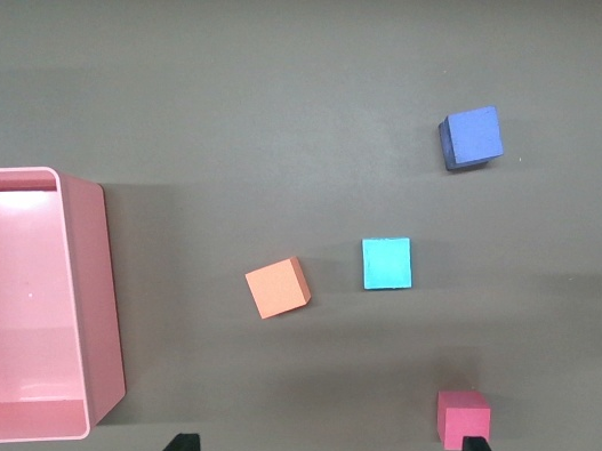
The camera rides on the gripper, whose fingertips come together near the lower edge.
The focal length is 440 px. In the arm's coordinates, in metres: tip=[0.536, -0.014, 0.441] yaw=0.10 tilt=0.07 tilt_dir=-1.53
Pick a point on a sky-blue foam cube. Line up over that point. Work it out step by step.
Sky-blue foam cube: pixel (386, 256)
Spot straight below the gripper: (355, 273)
Error right in the image ≈ 0.040 m
Error up in the image ≈ 0.029 m
Image right, in the arm's axes = (cos(yaw), sin(yaw)) = (cos(0.10), sin(0.10)) = (0.995, 0.100)
Image up, in the arm's axes = (-sin(yaw), cos(yaw)) = (-0.100, 0.995)
Move = error right × image right + error up × image up = 0.040 × (0.995, 0.100) + 0.029 × (-0.100, 0.995) = (0.037, 0.033) m
Goal = tip + move = (0.536, -0.014) + (0.037, 0.033) = (0.573, 0.019) m
Distance to move = √(0.037² + 0.033²) = 0.050 m
Lined up before the move (within 0.02 m)? 0.050 ≥ 0.02, so no
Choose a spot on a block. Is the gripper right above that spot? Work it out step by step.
Block: pixel (280, 290)
Spot straight below the gripper: (355, 273)
Error right in the image ≈ -0.092 m
Error up in the image ≈ -0.011 m
Image right, in the arm's axes = (cos(yaw), sin(yaw)) = (cos(0.10), sin(0.10)) = (0.995, 0.100)
Image up, in the arm's axes = (-sin(yaw), cos(yaw)) = (-0.100, 0.995)
Move = error right × image right + error up × image up = -0.092 × (0.995, 0.100) + (-0.011) × (-0.100, 0.995) = (-0.090, -0.020) m
Goal = tip + move = (0.536, -0.014) + (-0.090, -0.020) = (0.446, -0.034) m
Distance to move = √((-0.090)² + (-0.020)²) = 0.092 m
Lined up (within 0.02 m)? 0.092 ≥ 0.02, so no
